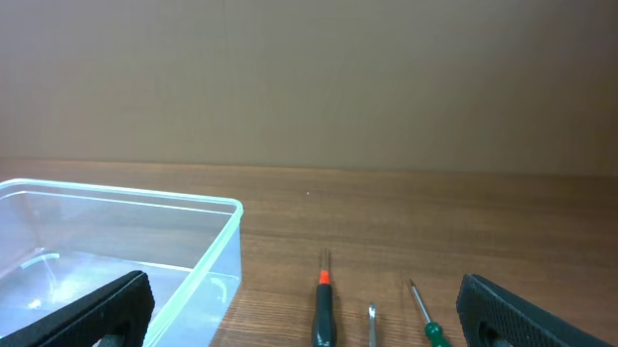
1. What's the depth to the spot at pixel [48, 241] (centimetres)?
40.1 cm
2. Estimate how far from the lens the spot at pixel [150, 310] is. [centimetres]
9.4 cm
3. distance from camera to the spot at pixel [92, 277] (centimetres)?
36.6 cm
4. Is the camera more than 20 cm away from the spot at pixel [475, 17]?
yes
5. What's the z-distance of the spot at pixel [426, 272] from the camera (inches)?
14.7 in
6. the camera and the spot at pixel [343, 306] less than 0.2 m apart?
no
